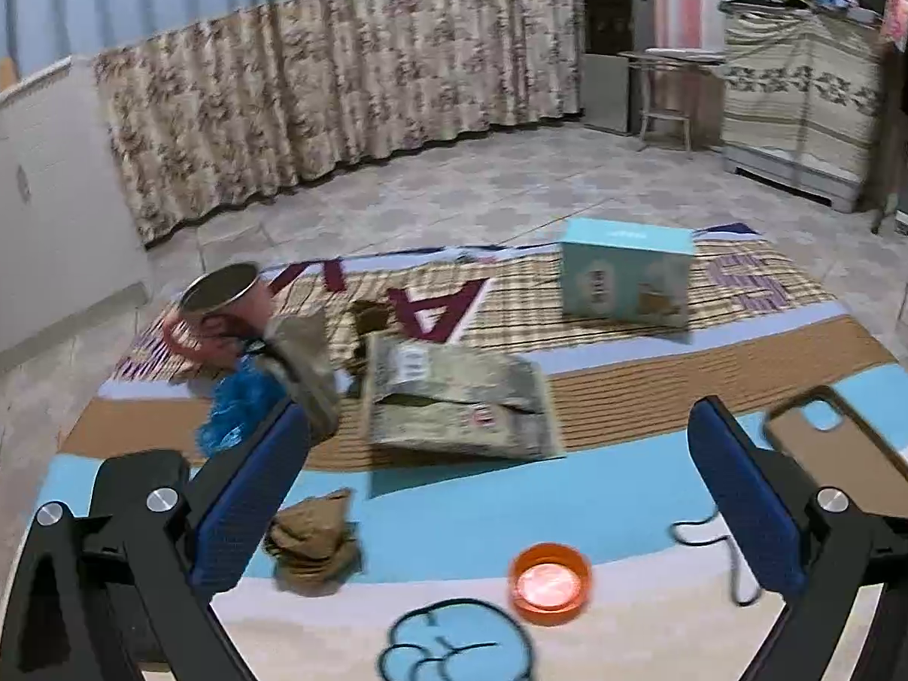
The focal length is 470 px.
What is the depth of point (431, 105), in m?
2.511
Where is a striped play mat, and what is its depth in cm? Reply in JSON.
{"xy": [647, 390], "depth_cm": 30.8}
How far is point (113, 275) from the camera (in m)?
1.275
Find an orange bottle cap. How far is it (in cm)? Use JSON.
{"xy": [551, 582], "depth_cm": 19.2}
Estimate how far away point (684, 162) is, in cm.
225.6
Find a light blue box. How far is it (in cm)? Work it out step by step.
Position in the image: (626, 277)
Opposite edges: (559, 269), (689, 282)
Size in the image = √((689 - 559)² + (282 - 269)²) = 131 px
Physical size ≈ 10.6 cm
Distance from the camera = focal length × physical size / size in the image = 470 × 10.6 / 131 = 38.0 cm
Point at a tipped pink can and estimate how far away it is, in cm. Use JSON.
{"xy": [220, 314], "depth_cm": 30.1}
